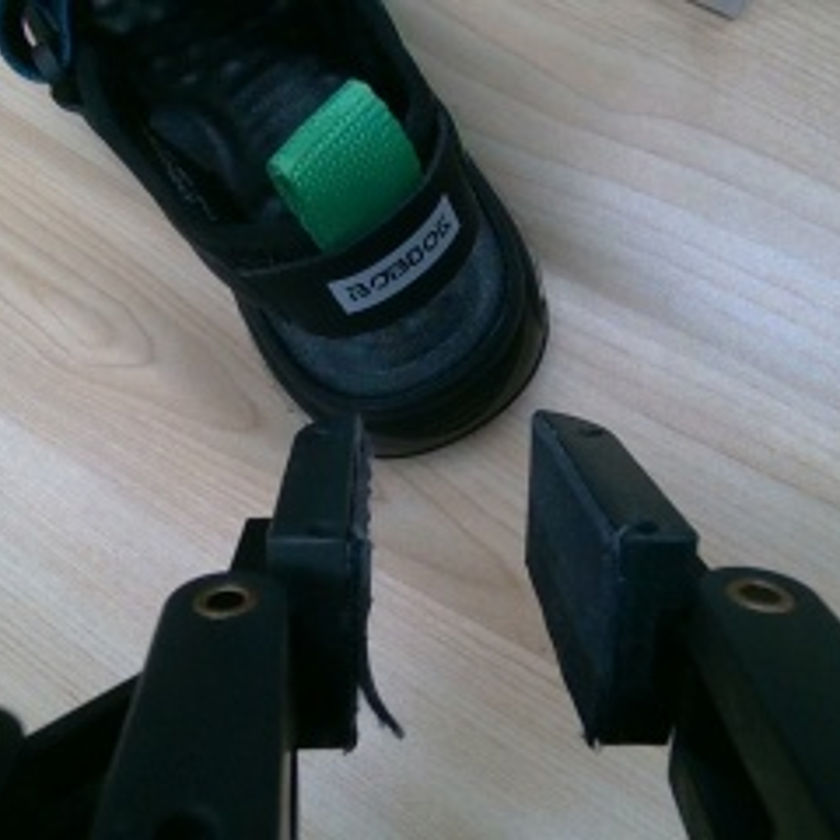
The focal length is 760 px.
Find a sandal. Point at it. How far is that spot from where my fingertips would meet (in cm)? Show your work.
Where the fingertips would meet: pixel (447, 464), depth ~ 11.2 cm
Sandal: pixel (257, 99), depth ~ 19.6 cm
Ahead = object depth - fingertip depth = 19.6 - 11.2 = 8.4 cm
Right of the fingertips ~ -4.2 cm
Down from the fingertips ~ -8.9 cm
Straight-line distance = sqrt(ahead**2 + right**2 + down**2) = sqrt(8.4**2 + (-4.2)**2 + (-8.9)**2) = 12.9 cm
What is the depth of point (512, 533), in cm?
19.5
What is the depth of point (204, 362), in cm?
21.2
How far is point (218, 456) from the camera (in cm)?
20.8
